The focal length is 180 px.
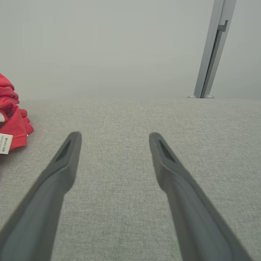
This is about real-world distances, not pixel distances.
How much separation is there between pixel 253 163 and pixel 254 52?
1.847 ft

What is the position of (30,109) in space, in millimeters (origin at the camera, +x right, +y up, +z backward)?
(-216, 44, -367)

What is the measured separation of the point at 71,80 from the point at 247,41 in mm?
640

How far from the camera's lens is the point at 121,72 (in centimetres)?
65.7

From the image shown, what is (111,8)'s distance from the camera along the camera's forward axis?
541 millimetres

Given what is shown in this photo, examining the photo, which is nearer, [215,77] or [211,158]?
[211,158]

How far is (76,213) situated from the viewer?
182 mm

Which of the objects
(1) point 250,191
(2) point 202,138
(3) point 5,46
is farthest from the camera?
(3) point 5,46

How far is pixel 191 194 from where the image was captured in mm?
70

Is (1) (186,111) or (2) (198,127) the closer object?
(2) (198,127)

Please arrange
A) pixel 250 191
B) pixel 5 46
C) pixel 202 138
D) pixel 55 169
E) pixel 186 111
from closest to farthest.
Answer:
1. pixel 55 169
2. pixel 250 191
3. pixel 202 138
4. pixel 186 111
5. pixel 5 46

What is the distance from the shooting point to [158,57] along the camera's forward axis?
625 mm

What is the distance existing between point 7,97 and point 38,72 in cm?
49.1

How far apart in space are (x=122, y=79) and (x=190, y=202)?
2.122 ft

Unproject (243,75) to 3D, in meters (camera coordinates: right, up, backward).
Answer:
(0.418, 0.205, -0.663)

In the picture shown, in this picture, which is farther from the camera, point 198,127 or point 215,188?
point 198,127

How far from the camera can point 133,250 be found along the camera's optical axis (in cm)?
15.8

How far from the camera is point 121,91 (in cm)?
70.0

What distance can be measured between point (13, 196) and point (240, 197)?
10.00 inches

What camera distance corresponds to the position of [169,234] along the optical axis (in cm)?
16.8

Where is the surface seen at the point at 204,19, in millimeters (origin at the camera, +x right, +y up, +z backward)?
(235, 354, -558)

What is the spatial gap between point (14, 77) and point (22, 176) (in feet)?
2.090

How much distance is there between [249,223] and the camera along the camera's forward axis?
176 mm
